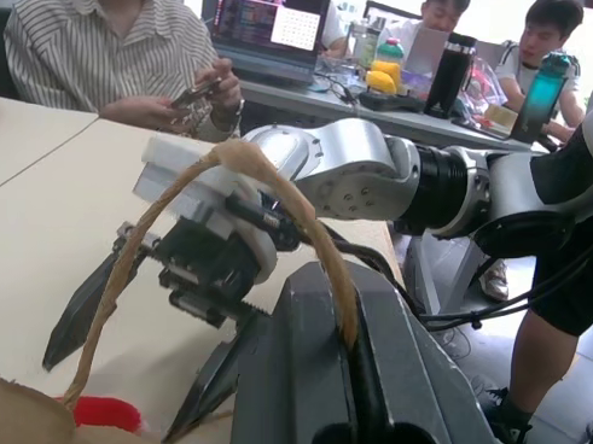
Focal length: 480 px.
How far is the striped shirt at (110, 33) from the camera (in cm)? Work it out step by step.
Real span ≈ 37.0 cm
Opposite edges: (6, 52), (196, 19)
Span in pixels = √((196 − 6)² + (52 − 19)²) = 193 px
Distance from the camera = focal length × real span ÷ span in pixels = 480 × 37.0 ÷ 193 = 92.0 cm
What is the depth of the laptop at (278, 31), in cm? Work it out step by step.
Real span ≈ 27.4 cm
Opposite edges: (215, 19), (320, 39)
Span in pixels = √((320 − 215)² + (39 − 19)²) = 107 px
Distance from the camera = focal length × real span ÷ span in pixels = 480 × 27.4 ÷ 107 = 122.9 cm
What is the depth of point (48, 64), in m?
0.880
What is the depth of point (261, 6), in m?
1.194
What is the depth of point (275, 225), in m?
0.259
